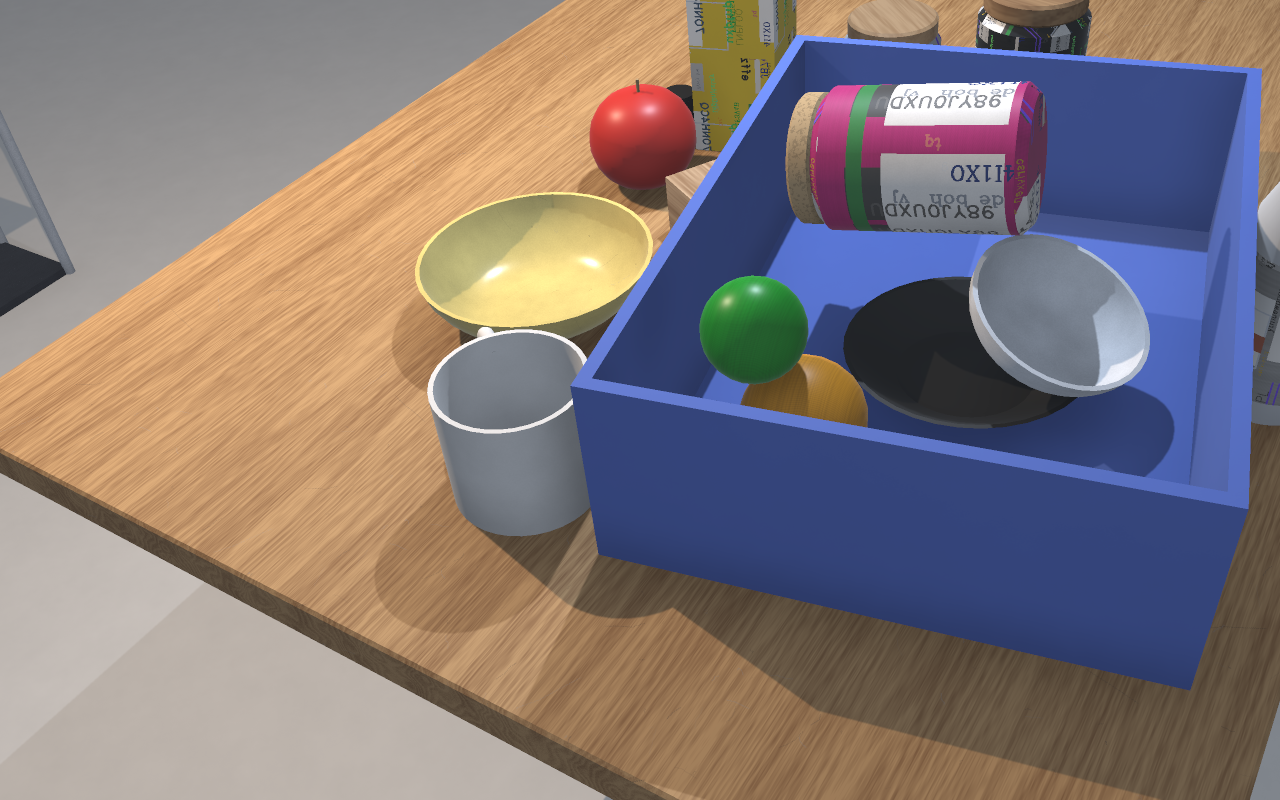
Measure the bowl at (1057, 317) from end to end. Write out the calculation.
Actual size ≈ 10.6 cm
Edges: (972, 275), (1145, 361)
Apparent size = √((1145 − 972)² + (361 − 275)²) = 193 px
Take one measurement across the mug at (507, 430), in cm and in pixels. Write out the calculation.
Actual size ≈ 11.7 cm
Edges: (506, 331), (510, 535)
Apparent size = √((510 − 506)² + (535 − 331)²) = 204 px
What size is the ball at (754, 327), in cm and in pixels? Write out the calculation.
Actual size ≈ 5.5 cm
Edges: (754, 276), (754, 383)
Apparent size = 383 − 276 = 107 px
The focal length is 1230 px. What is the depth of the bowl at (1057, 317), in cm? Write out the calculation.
Depth = focal length × actual size / apparent size = 1230 × 10.6 / 193 = 67.6 cm
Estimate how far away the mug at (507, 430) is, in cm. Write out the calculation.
Depth = focal length × actual size / apparent size = 1230 × 11.7 / 204 = 70.5 cm
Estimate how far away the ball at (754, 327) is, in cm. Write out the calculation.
Depth = focal length × actual size / apparent size = 1230 × 5.5 / 107 = 63.2 cm
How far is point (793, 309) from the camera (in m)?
0.626
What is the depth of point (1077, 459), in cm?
68.9
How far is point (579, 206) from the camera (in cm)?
88.3
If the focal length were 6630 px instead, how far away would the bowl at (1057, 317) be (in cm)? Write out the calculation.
Depth = focal length × actual size / apparent size = 6630 × 10.6 / 193 = 364.1 cm
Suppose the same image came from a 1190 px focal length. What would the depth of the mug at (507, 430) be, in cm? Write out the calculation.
Depth = focal length × actual size / apparent size = 1190 × 11.7 / 204 = 68.2 cm
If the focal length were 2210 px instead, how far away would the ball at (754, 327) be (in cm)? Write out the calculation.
Depth = focal length × actual size / apparent size = 2210 × 5.5 / 107 = 113.6 cm
